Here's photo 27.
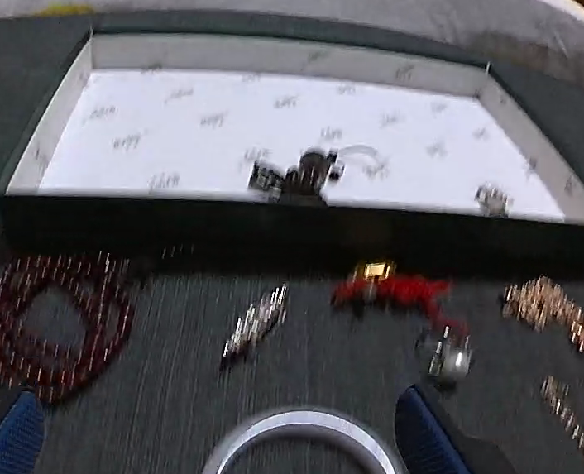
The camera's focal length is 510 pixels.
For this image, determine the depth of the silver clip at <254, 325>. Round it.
20 cm

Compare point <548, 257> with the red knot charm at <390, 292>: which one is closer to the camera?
The red knot charm at <390, 292>

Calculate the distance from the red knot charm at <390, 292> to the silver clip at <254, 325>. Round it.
6 cm

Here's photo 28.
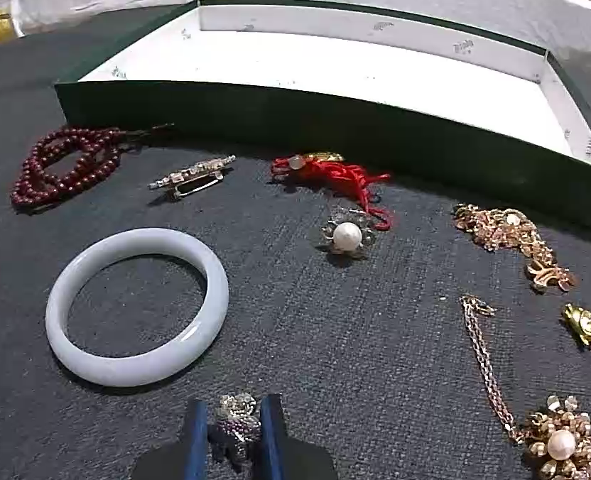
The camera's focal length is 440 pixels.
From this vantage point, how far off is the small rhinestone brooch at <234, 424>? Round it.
11 cm

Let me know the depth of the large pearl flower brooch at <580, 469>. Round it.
10 cm

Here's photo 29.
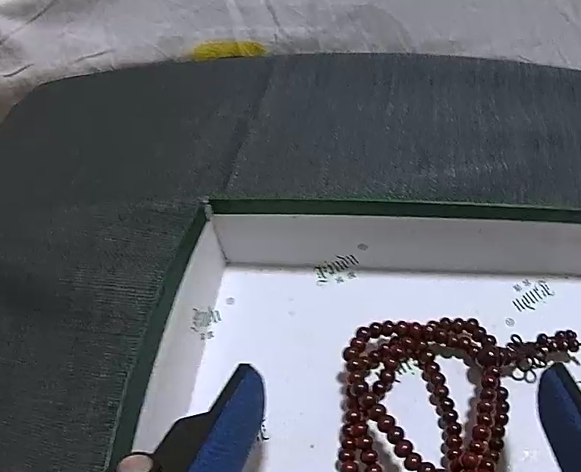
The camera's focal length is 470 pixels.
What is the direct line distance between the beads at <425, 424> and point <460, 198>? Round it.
13 cm

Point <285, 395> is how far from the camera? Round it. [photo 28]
13 cm

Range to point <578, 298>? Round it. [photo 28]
16 cm

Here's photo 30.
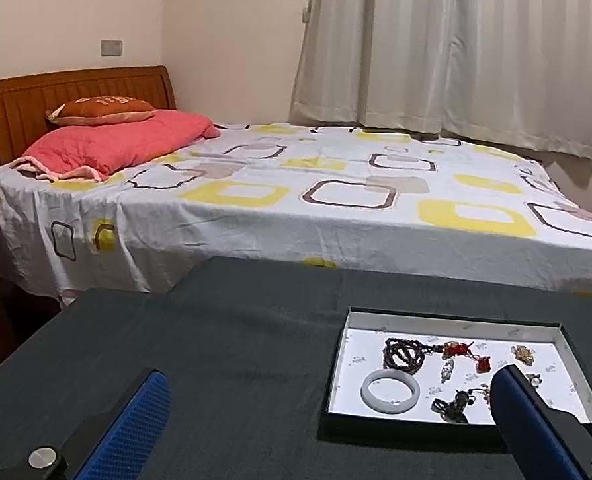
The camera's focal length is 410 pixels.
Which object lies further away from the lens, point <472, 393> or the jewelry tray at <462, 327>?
The jewelry tray at <462, 327>

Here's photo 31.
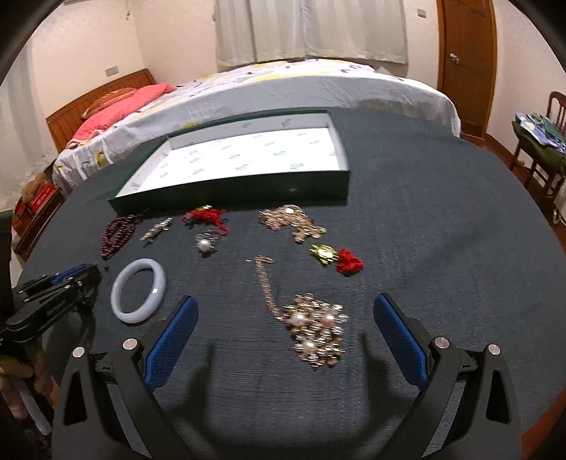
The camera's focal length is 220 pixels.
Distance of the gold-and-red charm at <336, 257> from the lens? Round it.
17 cm

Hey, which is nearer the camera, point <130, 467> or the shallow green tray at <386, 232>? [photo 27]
Point <130, 467>

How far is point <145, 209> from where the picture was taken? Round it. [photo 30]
94 cm

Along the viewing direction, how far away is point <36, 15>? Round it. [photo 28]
70 cm

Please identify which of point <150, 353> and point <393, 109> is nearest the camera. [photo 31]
Point <150, 353>

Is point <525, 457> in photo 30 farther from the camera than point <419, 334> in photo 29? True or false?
False

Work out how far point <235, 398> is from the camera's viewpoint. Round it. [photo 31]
11 cm

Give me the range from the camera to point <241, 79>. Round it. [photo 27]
37 cm

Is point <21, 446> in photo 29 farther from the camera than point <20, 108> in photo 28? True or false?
False

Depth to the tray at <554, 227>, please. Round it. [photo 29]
15 cm

